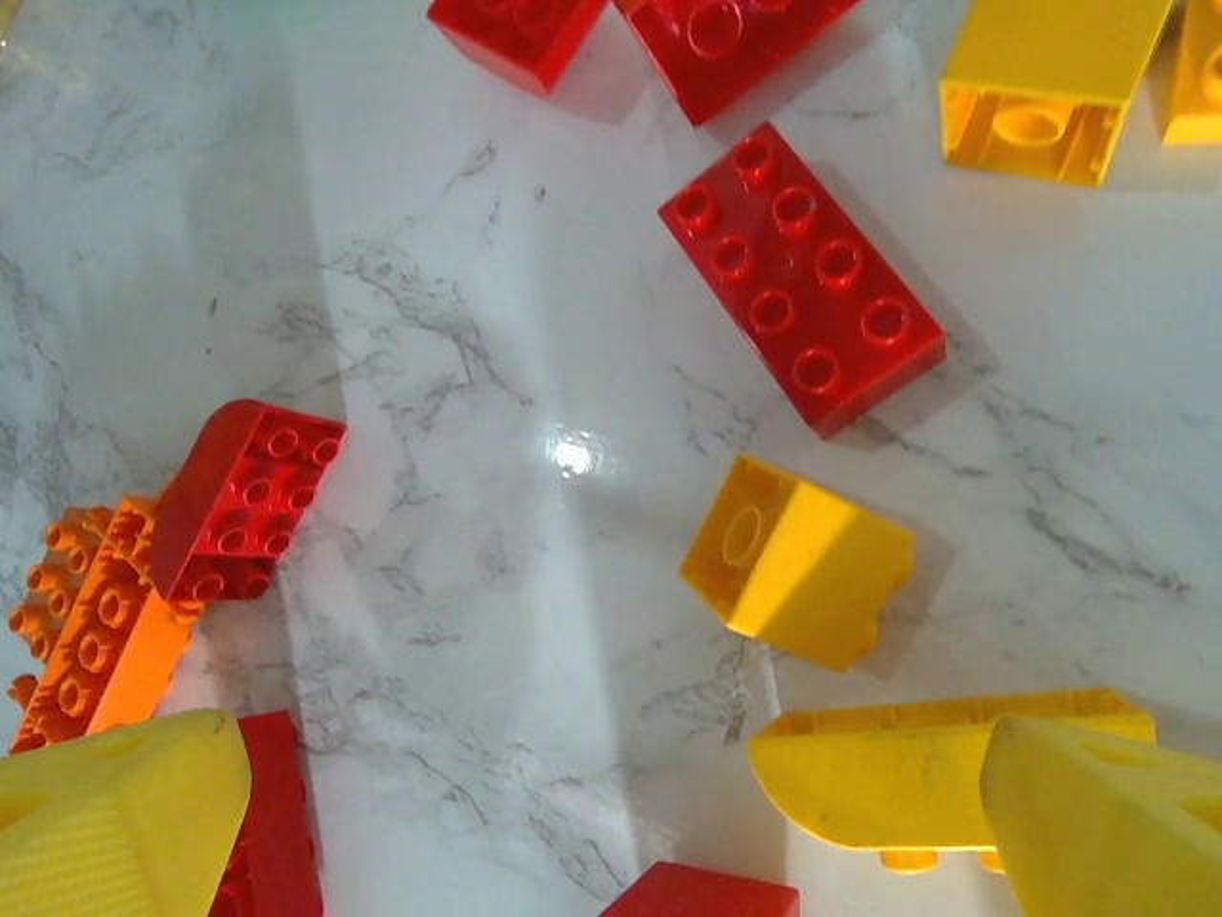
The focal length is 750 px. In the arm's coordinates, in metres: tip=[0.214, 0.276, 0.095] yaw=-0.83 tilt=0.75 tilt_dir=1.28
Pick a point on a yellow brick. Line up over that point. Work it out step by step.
Yellow brick: at (797, 560)
Going straight down, the gripper lands at: (777, 692)
Error right in the picture: about 0.011 m
Error up in the picture: about 0.027 m
Picture right, in the arm's axes = (cos(yaw), sin(yaw)) = (cos(-0.83), sin(-0.83)) = (0.675, -0.738)
Picture up, in the arm's axes = (-sin(yaw), cos(yaw)) = (0.738, 0.675)
Move = error right * picture right + error up * picture up = 0.011 * (0.675, -0.738) + 0.027 * (0.738, 0.675) = (0.027, 0.010) m
Target = tip + move = (0.214, 0.276) + (0.027, 0.010) = (0.241, 0.286) m
Length of the move = sqrt(0.027^2 + 0.010^2) = 0.029 m
Lined up before the move (within 0.02 m)? 0.029 >= 0.02, so no
